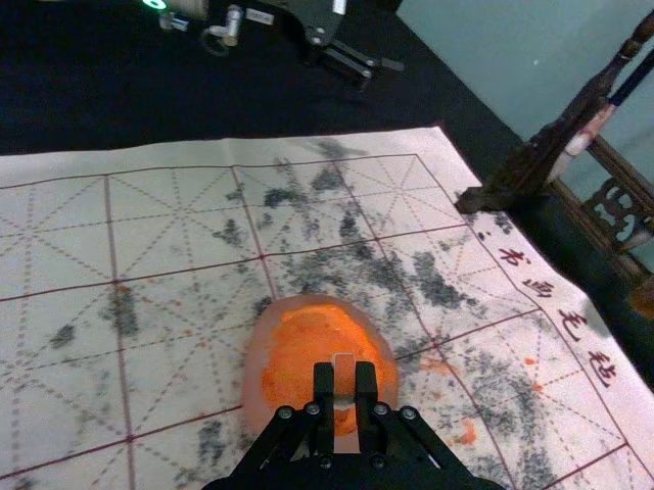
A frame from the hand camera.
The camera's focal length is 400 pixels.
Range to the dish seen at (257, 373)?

Around 22.6 cm

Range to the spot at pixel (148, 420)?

Around 21.4 cm

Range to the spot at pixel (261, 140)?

Around 38.0 cm

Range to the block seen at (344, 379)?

Around 15.1 cm

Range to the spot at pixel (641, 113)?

Around 37.5 cm

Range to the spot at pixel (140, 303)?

Around 25.4 cm

